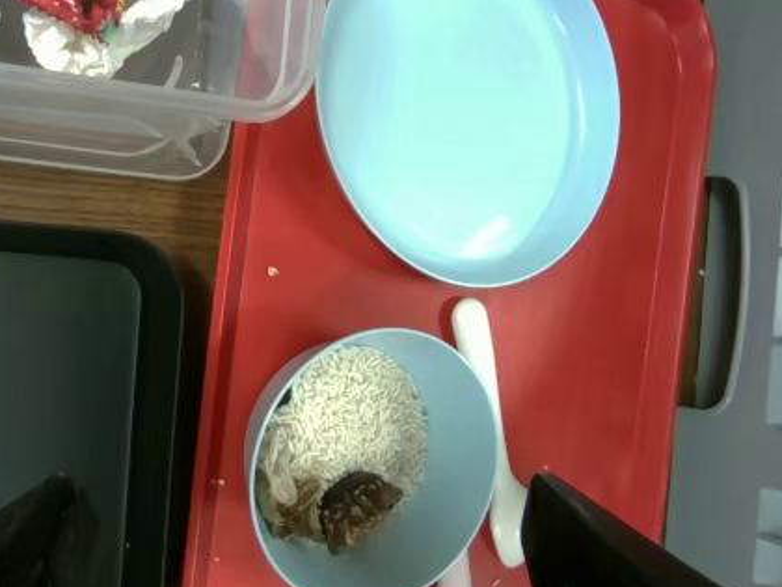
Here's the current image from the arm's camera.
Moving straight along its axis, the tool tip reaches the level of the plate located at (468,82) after 261 millimeters.
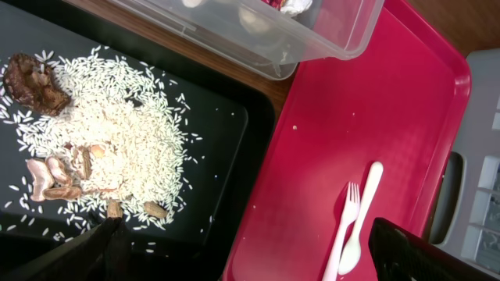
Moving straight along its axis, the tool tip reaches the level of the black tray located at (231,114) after 168 millimeters.
